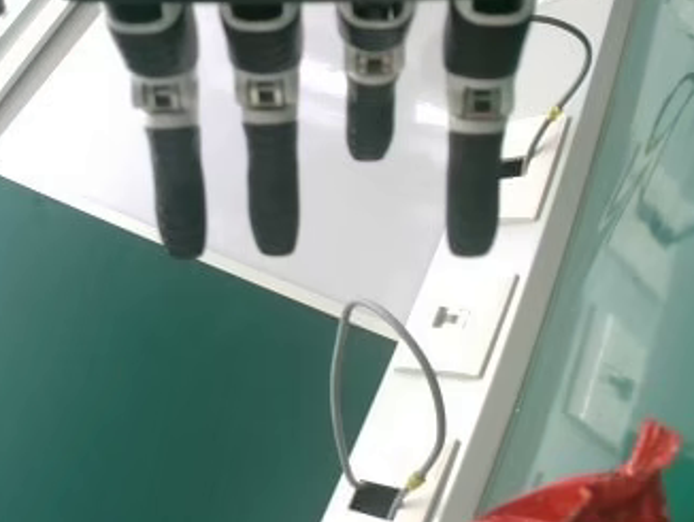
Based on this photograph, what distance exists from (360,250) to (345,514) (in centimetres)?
22.5

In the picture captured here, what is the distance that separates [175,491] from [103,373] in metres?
0.115

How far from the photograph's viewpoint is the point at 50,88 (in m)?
0.719

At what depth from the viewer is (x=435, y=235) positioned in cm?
69.0

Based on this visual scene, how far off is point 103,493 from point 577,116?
473 millimetres

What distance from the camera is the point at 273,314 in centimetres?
67.2

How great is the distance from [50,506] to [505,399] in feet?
1.199

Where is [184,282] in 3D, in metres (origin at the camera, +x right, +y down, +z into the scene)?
(-0.139, 0.019, 0.678)

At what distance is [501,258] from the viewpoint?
0.586 meters

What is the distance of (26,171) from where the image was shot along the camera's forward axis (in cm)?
69.8

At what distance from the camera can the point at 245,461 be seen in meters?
0.626

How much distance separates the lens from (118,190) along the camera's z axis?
2.251 feet

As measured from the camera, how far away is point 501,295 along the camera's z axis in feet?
1.854

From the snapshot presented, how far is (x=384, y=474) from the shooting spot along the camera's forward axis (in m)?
0.560

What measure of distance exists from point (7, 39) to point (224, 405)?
0.415 m

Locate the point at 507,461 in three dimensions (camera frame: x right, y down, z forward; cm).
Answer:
(9.8, 12.2, 47.7)

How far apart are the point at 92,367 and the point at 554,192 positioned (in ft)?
1.296

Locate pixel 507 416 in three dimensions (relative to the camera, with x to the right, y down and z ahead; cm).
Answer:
(10.8, 10.5, 52.8)
